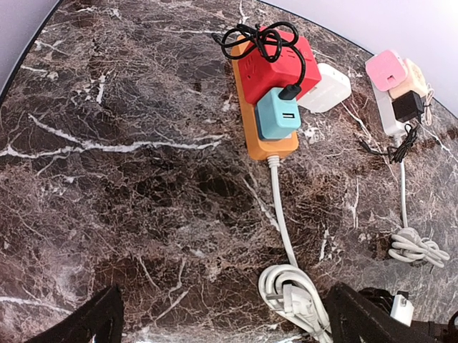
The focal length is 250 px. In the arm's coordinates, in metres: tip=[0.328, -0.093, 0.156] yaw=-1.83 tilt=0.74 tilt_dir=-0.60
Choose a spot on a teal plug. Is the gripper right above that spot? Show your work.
Teal plug: pixel (277, 114)
Spot straight below the gripper: (184, 266)
Gap right in the image ≈ 0.068 m
Gap up in the image ≈ 0.131 m
Image right, in the arm's axes = (cos(yaw), sin(yaw)) = (cos(-1.83), sin(-1.83)) = (-0.256, -0.967)
Image up, in the arm's axes = (-sin(yaw), cos(yaw)) = (0.967, -0.256)
Move = gap right · image right + gap up · image up = 0.068 · (-0.256, -0.967) + 0.131 · (0.967, -0.256) = (0.109, -0.099) m
New position = tip + move = (0.328, -0.093) + (0.109, -0.099) = (0.437, -0.192) m
Distance to move = √(0.109² + (-0.099)²) = 0.147 m
Lined up (within 0.02 m)? 0.147 ≥ 0.02, so no
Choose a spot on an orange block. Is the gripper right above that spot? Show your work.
Orange block: pixel (260, 149)
Spot straight below the gripper: (184, 266)
Gap right in the image ≈ 0.073 m
Gap up in the image ≈ 0.116 m
Image right, in the arm's axes = (cos(yaw), sin(yaw)) = (cos(-1.83), sin(-1.83)) = (-0.256, -0.967)
Image up, in the arm's axes = (-sin(yaw), cos(yaw)) = (0.967, -0.256)
Move = gap right · image right + gap up · image up = 0.073 · (-0.256, -0.967) + 0.116 · (0.967, -0.256) = (0.093, -0.100) m
New position = tip + move = (0.328, -0.093) + (0.093, -0.100) = (0.421, -0.193) m
Distance to move = √(0.093² + (-0.100)²) = 0.137 m
Lined up (within 0.02 m)? 0.137 ≥ 0.02, so no
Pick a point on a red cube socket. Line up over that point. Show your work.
Red cube socket: pixel (261, 75)
Spot straight below the gripper: (184, 266)
Gap right in the image ≈ 0.055 m
Gap up in the image ≈ 0.170 m
Image right, in the arm's axes = (cos(yaw), sin(yaw)) = (cos(-1.83), sin(-1.83)) = (-0.256, -0.967)
Image up, in the arm's axes = (-sin(yaw), cos(yaw)) = (0.967, -0.256)
Move = gap right · image right + gap up · image up = 0.055 · (-0.256, -0.967) + 0.170 · (0.967, -0.256) = (0.150, -0.097) m
New position = tip + move = (0.328, -0.093) + (0.150, -0.097) = (0.478, -0.190) m
Distance to move = √(0.150² + (-0.097)²) = 0.179 m
Lined up already (within 0.02 m)? 0.179 ≥ 0.02, so no
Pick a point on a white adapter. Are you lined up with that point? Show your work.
White adapter: pixel (333, 89)
Spot straight below the gripper: (184, 266)
Gap right in the image ≈ 0.149 m
Gap up in the image ≈ 0.181 m
Image right, in the arm's axes = (cos(yaw), sin(yaw)) = (cos(-1.83), sin(-1.83)) = (-0.256, -0.967)
Image up, in the arm's axes = (-sin(yaw), cos(yaw)) = (0.967, -0.256)
Move = gap right · image right + gap up · image up = 0.149 · (-0.256, -0.967) + 0.181 · (0.967, -0.256) = (0.137, -0.190) m
New position = tip + move = (0.328, -0.093) + (0.137, -0.190) = (0.465, -0.283) m
Distance to move = √(0.137² + (-0.190)²) = 0.234 m
Lined up (within 0.02 m)? 0.234 ≥ 0.02, so no
